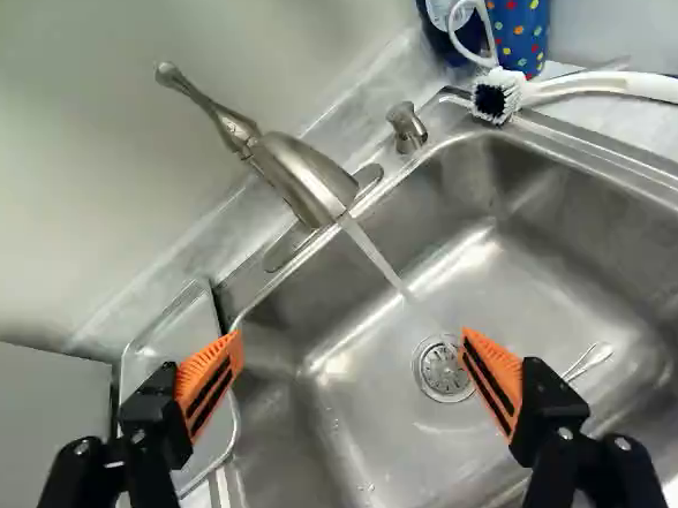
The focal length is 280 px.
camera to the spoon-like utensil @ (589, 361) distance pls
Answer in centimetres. Estimated at 36 centimetres.
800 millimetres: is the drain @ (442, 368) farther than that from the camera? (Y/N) N
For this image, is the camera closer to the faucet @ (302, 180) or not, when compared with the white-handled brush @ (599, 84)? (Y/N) Y
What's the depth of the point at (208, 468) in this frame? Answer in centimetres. About 32 centimetres from the camera.
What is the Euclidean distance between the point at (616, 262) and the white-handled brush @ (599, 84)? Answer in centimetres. Looks like 22 centimetres.
